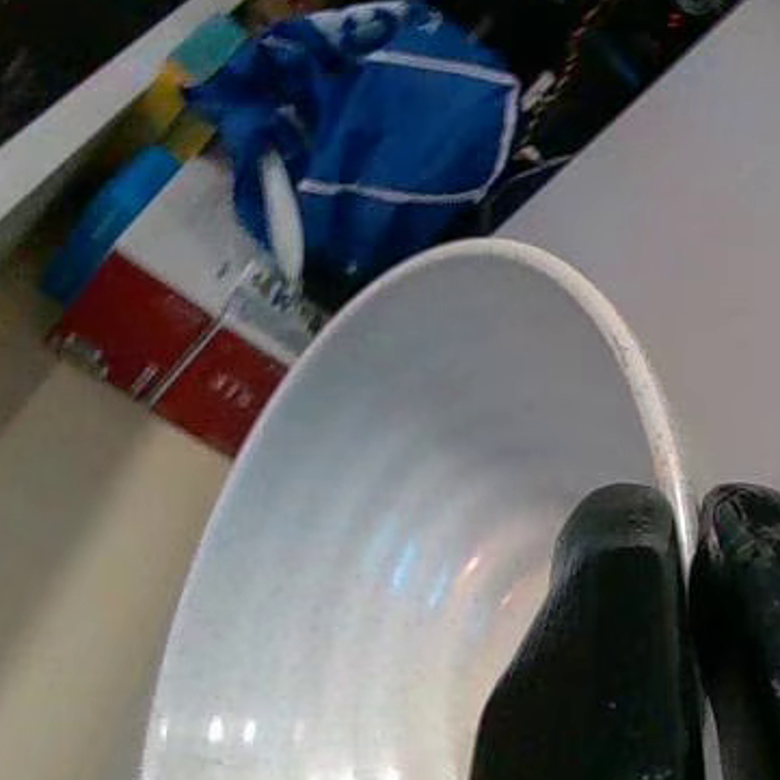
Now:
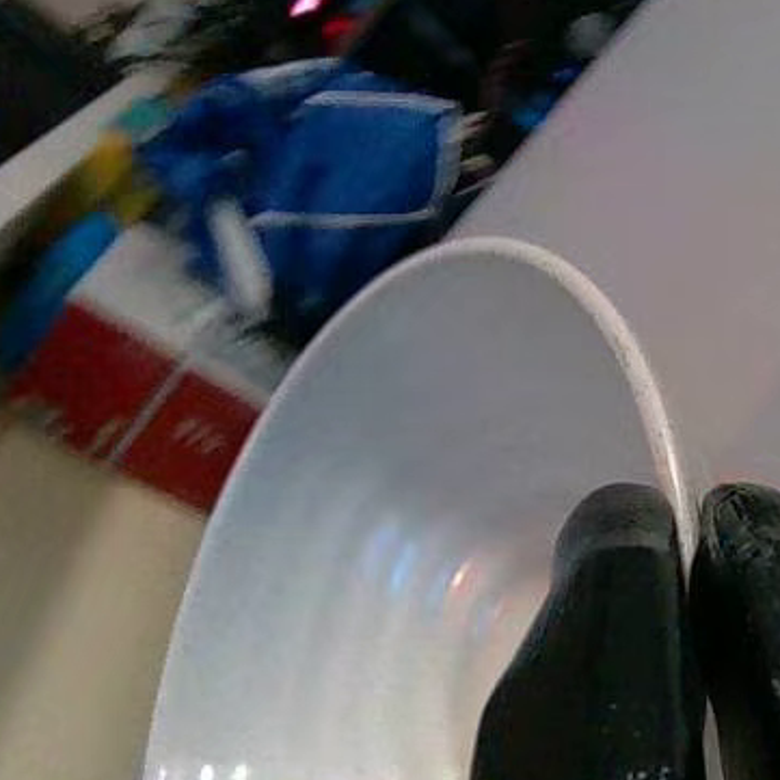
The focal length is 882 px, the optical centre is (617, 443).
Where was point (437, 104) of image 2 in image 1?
[498, 78]
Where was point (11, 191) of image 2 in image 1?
[58, 136]
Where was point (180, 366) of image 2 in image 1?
[216, 323]
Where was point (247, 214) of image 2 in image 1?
[293, 179]
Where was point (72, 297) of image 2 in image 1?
[119, 244]
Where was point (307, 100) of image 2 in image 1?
[368, 56]
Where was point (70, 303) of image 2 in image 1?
[116, 251]
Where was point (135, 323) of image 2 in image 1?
[174, 278]
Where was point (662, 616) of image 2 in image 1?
on the gripper
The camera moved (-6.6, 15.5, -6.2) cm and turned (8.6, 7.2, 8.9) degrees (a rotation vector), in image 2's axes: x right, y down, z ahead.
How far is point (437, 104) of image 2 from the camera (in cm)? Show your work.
In image 1: (498, 78)
Lens distortion: small
With the camera's turn undone = (498, 78) rotated by (-8.6, -7.2, -8.9) degrees = (347, 247)
Shift in y = 247 - 104 = 143 px
Pixels from centre = 247 - 443 = -196 px
Depth = (focal length * move down - pixels from centre * move ahead) / shift = (882 * 15.5 - (-196) * (-6.2)) / 143 = (13671 - 1215.2) / 143 = 12455.8 / 143 = 87.1 cm
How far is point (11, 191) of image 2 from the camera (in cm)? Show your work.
In image 1: (58, 136)
Lens distortion: small
With the camera's turn undone = (58, 136) rotated by (-8.6, -7.2, -8.9) degrees = (-123, 359)
Shift in y = 359 - 191 = 168 px
Pixels from centre = 359 - 443 = -84 px
Depth = (focal length * move down - pixels from centre * move ahead) / shift = (882 * 15.5 - (-84) * (-6.2)) / 168 = (13671 - 520.8) / 168 = 13150.2 / 168 = 78.3 cm
